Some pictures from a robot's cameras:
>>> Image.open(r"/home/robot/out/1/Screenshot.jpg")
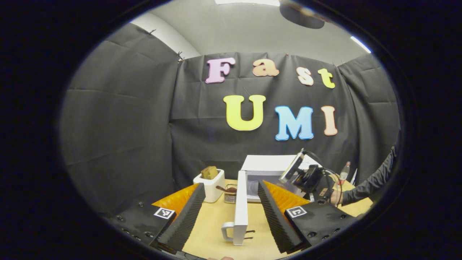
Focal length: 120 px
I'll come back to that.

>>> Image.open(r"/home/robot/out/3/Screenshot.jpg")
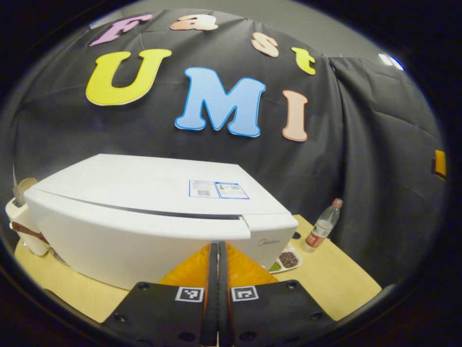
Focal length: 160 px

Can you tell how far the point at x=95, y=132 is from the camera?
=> 38.6 centimeters.
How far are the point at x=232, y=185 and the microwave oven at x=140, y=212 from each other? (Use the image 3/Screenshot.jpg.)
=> Estimated: 16.8 centimeters.
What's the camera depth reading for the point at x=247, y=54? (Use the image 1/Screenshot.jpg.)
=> 97.1 centimeters.
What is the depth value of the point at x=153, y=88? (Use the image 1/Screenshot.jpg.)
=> I'd say 71.7 centimeters.
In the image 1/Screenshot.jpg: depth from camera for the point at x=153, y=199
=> It's about 61.9 centimeters away.
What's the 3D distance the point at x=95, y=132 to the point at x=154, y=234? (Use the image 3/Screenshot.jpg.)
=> About 55.1 centimeters apart.
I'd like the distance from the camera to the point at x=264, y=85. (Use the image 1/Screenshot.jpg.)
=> Looks like 94.8 centimeters.
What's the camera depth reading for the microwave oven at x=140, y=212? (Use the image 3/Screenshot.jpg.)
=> 14.8 centimeters from the camera.
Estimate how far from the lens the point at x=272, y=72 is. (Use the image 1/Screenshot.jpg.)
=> Somewhere near 93.1 centimeters.
